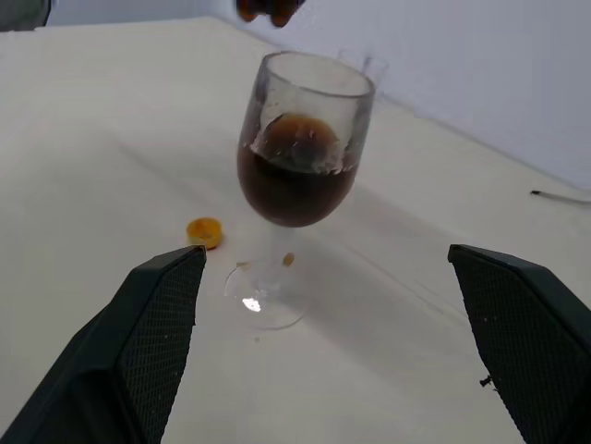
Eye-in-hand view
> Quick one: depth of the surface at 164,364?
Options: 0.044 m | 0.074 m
0.074 m
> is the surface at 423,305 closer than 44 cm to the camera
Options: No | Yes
Yes
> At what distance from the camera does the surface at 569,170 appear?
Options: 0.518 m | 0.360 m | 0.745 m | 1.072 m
0.518 m
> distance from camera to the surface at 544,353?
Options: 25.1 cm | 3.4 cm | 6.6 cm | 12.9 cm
6.6 cm
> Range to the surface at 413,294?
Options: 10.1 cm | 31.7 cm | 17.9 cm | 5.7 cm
31.7 cm
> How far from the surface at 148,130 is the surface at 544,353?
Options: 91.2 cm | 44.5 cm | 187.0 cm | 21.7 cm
44.5 cm
